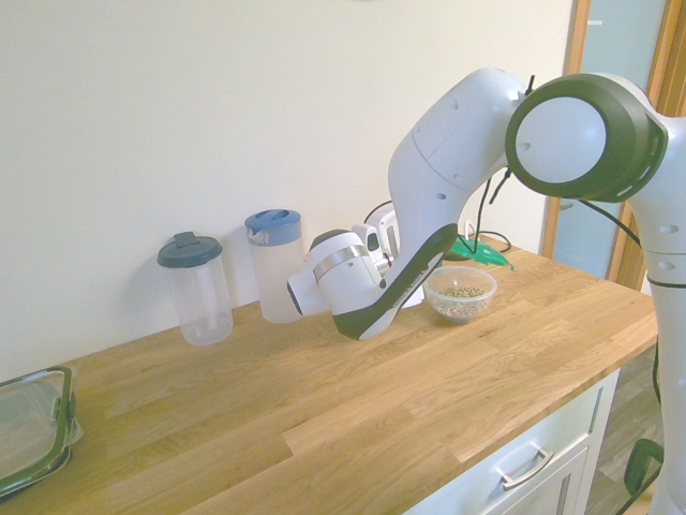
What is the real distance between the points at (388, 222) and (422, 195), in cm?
28.4
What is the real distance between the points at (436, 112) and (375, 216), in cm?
35.0
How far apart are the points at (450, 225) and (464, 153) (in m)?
0.108
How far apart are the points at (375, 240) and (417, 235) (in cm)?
24.1
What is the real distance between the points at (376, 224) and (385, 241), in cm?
3.7
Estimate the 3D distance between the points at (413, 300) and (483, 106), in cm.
48.3
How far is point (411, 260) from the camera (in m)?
0.549
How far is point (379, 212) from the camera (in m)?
0.806
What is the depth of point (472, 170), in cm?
46.3
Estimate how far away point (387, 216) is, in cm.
78.0
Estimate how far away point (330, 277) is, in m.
0.658
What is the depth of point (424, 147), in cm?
47.1
